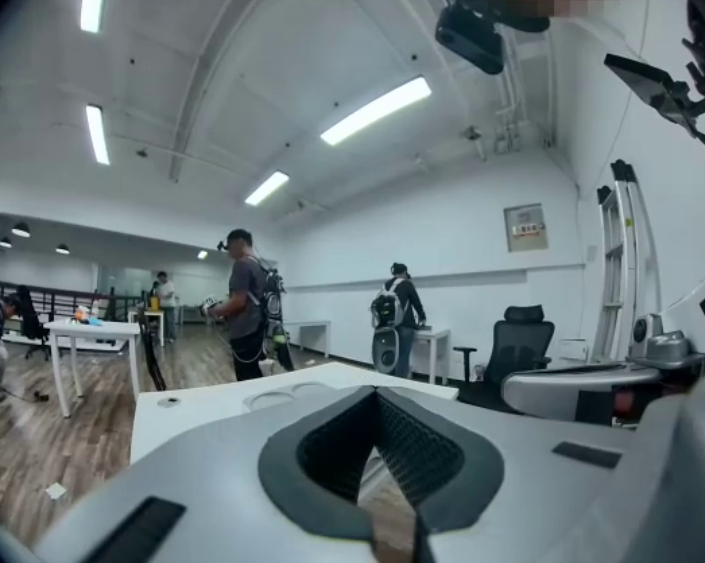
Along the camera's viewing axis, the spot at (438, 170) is 2.56 m out.
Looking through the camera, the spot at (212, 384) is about 2.10 m away.
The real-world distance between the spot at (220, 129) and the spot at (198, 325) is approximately 5.43 m.
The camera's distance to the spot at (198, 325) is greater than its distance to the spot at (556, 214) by 3.86 m.
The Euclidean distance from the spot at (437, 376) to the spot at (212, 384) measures 2.88 m.
